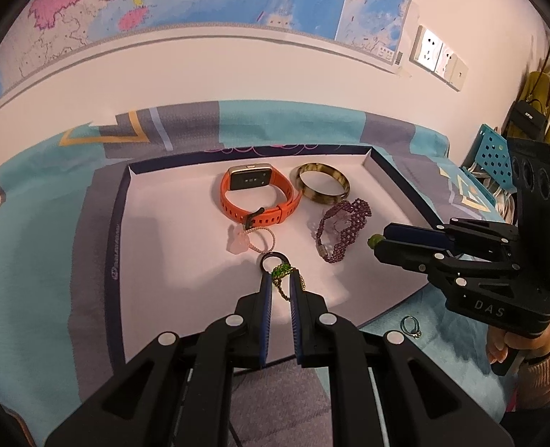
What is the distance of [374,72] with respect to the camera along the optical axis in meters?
0.285

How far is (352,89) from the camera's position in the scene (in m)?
0.306

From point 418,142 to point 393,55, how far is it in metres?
0.233

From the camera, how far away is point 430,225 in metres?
0.201

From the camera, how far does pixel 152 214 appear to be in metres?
0.172

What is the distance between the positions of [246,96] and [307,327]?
0.295 m

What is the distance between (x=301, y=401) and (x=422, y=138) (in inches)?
22.18

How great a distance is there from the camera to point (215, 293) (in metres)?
0.140

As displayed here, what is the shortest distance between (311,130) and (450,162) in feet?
1.319

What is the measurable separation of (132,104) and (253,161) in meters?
0.190

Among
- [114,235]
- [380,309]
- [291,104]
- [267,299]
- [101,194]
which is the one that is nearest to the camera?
[267,299]

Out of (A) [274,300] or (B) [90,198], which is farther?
(B) [90,198]

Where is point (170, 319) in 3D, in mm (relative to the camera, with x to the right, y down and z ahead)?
(-68, 62, 121)

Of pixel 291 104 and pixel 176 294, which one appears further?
pixel 291 104

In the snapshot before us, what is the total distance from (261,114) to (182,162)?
0.475ft

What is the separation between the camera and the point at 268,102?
10.99 inches

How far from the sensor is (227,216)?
185 millimetres

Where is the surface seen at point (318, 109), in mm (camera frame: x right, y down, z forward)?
(67, -178, 306)

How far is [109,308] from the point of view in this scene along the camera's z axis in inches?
3.59

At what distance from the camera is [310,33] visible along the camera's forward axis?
8.50 inches

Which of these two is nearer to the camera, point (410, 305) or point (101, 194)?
point (410, 305)

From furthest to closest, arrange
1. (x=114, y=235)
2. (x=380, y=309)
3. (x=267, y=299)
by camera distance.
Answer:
(x=380, y=309) > (x=114, y=235) > (x=267, y=299)

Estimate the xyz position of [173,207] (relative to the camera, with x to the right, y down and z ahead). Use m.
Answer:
(-0.090, -0.014, 0.181)
